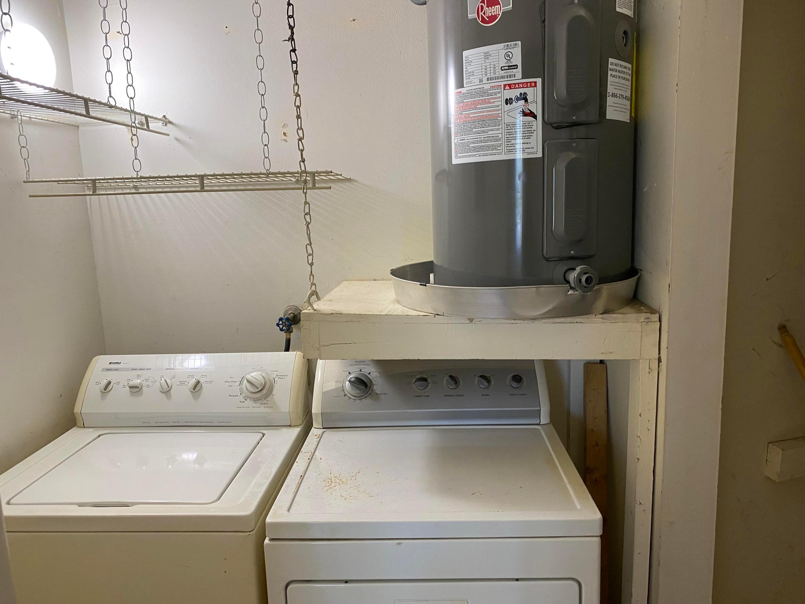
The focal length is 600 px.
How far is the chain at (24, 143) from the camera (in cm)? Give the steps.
Edges: (19, 114), (28, 180)
Real size ≈ 18.2 cm
Size in the image = √((28 − 19)² + (180 − 114)²) = 67 px
Depth = focal length × real size ÷ size in the image = 600 × 18.2 ÷ 67 = 163.0 cm
